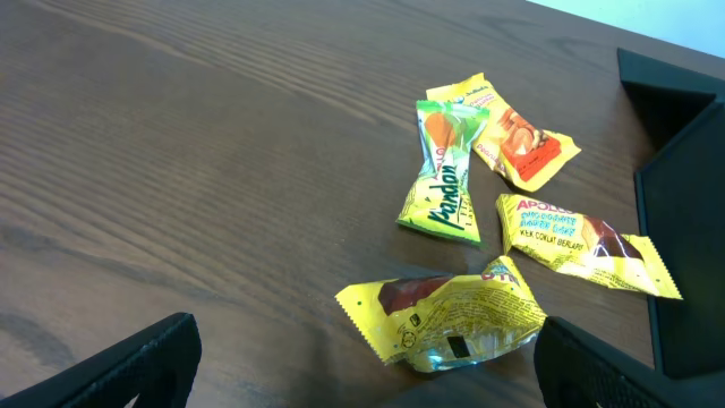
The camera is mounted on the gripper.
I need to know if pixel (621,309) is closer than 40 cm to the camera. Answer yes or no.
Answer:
yes
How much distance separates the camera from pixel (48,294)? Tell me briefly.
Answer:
Close to 19.6 cm.
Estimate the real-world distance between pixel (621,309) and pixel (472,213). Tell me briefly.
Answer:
Around 11.3 cm, point to point.
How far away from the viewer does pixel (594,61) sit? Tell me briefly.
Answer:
About 42.9 cm.
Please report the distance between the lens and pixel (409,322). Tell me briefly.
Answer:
17.9 cm, roughly.
